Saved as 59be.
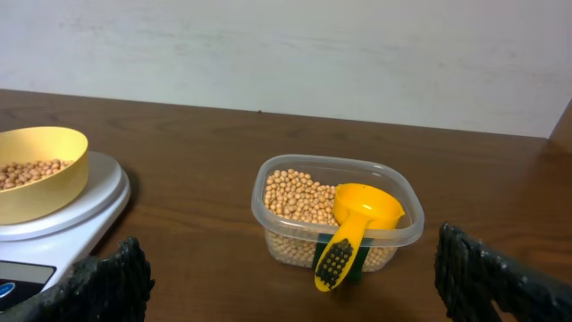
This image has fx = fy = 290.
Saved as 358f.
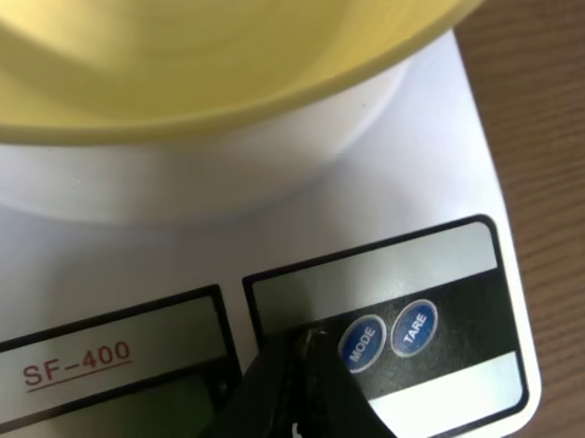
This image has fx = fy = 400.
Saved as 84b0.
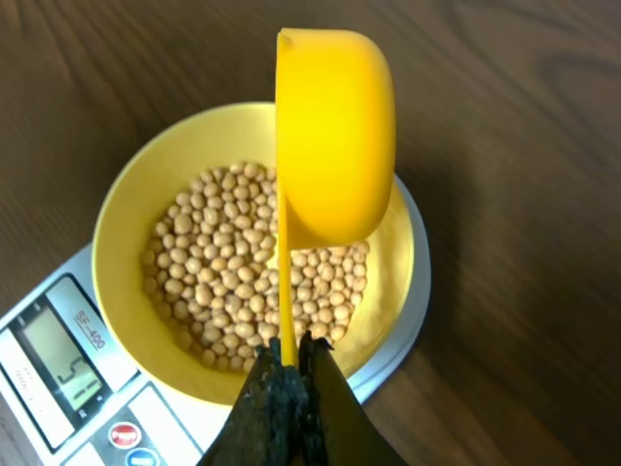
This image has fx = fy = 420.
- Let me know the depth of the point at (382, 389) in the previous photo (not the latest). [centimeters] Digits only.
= 10.0
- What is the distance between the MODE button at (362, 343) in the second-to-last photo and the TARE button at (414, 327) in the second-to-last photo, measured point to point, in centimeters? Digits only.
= 1.5
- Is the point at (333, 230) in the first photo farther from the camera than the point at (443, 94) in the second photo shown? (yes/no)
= Yes.
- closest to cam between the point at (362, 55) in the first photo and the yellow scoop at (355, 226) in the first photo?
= yellow scoop at (355, 226) in the first photo
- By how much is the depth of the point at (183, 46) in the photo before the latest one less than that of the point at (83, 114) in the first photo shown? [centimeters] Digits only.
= 45.4
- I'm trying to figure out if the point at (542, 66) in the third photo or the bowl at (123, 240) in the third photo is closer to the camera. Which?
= bowl at (123, 240) in the third photo
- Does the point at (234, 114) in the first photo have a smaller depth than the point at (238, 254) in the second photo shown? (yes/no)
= No.
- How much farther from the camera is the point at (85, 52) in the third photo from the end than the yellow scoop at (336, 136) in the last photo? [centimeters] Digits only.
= 46.1
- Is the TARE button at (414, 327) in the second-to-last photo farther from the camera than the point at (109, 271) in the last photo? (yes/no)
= No.
